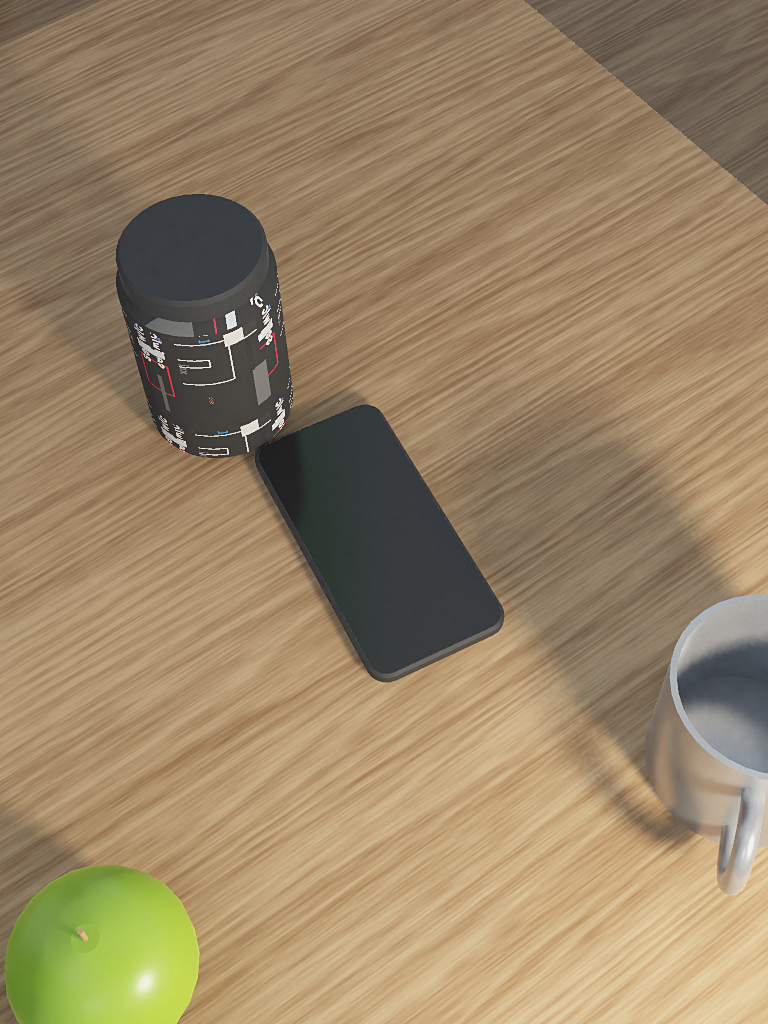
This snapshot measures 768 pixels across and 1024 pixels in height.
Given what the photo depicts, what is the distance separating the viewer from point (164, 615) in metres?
0.723

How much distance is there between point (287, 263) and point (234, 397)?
153 millimetres

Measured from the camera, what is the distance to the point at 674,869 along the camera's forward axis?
64.7 cm

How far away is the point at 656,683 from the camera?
27.42 inches

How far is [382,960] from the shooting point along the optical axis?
24.73 inches

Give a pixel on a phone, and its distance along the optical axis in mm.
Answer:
(378,543), 733 mm

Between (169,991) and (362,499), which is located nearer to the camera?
(169,991)

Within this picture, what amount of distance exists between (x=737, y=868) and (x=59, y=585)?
1.196ft

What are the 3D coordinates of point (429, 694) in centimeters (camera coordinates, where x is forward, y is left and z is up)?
(69.6, -2.2, -9.0)

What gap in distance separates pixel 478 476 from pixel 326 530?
90mm

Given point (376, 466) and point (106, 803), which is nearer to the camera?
point (106, 803)

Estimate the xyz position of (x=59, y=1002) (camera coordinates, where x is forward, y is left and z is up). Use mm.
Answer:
(556, 127, -193)

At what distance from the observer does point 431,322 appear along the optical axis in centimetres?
82.1

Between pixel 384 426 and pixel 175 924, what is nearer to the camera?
pixel 175 924

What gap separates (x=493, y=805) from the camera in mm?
665

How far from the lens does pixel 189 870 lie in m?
0.652

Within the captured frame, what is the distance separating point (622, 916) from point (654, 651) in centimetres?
13.5

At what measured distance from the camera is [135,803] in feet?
2.198
